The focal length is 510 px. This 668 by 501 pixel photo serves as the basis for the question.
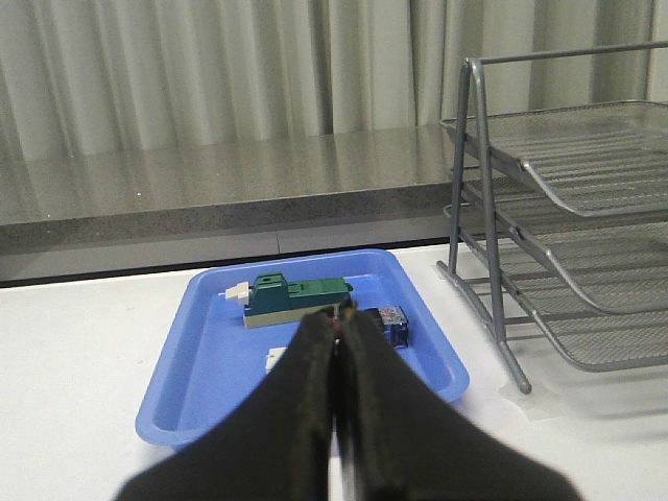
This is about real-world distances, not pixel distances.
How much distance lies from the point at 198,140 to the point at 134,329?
79.8cm

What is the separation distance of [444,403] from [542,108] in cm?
143.7

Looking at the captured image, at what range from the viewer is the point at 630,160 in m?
0.504

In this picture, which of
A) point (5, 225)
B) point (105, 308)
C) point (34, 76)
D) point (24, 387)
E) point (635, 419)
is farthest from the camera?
point (34, 76)

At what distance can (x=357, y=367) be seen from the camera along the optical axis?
92 millimetres

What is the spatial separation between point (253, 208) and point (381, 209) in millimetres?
186

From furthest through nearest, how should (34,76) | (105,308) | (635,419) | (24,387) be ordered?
(34,76), (105,308), (24,387), (635,419)

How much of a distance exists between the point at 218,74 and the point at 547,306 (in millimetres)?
1012

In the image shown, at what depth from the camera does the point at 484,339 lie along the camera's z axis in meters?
0.512

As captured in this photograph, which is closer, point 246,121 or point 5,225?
point 5,225

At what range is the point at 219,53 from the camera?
1.271 meters

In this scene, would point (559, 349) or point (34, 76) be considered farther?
point (34, 76)

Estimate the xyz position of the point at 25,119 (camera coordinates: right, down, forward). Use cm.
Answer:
(-75.3, -26.2, 125.6)

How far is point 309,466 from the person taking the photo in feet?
0.217

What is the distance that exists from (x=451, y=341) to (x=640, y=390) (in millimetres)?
163

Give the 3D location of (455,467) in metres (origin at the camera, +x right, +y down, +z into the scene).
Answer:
(0.015, 0.029, 0.063)

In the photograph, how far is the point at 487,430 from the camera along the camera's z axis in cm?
39.4

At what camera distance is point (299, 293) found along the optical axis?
1.866ft

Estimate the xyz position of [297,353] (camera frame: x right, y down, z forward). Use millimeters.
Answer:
(-7, 24, 99)

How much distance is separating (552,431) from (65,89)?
1306 millimetres

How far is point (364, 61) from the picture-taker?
4.166 feet

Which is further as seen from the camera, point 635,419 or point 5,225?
point 5,225

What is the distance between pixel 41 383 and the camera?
1.678 ft
